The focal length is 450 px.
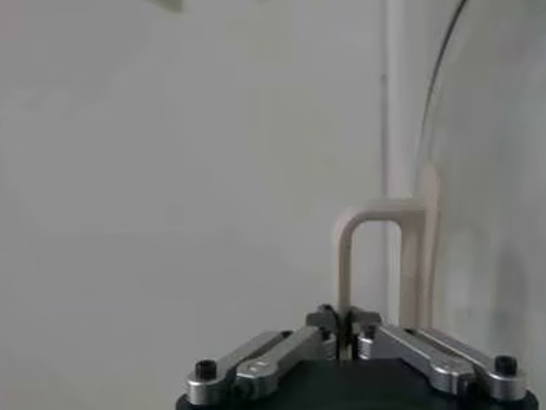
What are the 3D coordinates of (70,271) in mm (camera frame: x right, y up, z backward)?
(-284, -94, -667)

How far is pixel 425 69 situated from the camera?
38.1 cm

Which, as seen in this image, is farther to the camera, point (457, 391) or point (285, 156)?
point (285, 156)

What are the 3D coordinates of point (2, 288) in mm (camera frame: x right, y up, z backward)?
(-386, -119, -683)

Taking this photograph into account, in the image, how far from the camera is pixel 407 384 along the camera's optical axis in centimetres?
15.5

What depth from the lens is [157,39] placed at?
0.590m

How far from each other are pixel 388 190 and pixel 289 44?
0.737 feet

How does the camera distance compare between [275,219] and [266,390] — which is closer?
[266,390]

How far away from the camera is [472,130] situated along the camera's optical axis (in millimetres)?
263

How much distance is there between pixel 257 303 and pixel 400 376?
1.623 ft

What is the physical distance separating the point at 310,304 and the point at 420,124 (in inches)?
12.80

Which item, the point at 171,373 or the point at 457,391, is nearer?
the point at 457,391

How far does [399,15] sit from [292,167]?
0.749ft

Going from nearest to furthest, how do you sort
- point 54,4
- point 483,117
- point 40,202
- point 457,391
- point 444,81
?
point 457,391, point 483,117, point 444,81, point 54,4, point 40,202

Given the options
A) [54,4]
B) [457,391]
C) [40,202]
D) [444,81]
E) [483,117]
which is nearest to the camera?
[457,391]

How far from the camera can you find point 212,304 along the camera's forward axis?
0.653 metres

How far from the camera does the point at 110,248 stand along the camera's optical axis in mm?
653

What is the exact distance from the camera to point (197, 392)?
15.0cm

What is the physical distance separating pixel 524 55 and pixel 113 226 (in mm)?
567

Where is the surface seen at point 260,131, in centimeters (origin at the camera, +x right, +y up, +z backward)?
(-1.5, 9.6, -59.9)

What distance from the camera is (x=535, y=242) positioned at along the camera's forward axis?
0.648 ft

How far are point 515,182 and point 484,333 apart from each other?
0.329 ft

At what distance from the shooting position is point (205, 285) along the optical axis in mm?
649
